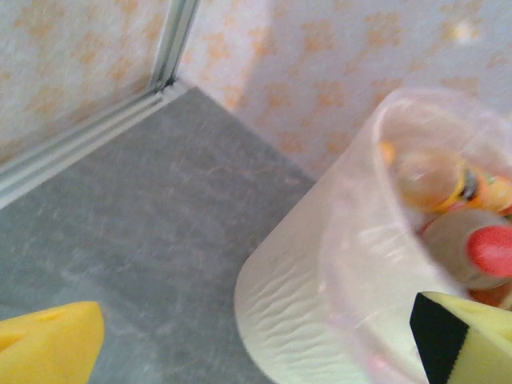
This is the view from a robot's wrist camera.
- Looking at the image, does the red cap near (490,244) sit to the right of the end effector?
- Yes.
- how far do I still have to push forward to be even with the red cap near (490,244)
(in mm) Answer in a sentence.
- The approach-axis offset between the TCP and the red cap near (490,244) is 83 millimeters.
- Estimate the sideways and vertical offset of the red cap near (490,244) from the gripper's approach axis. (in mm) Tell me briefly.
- Shift 136 millimeters to the right and 34 millimeters down.
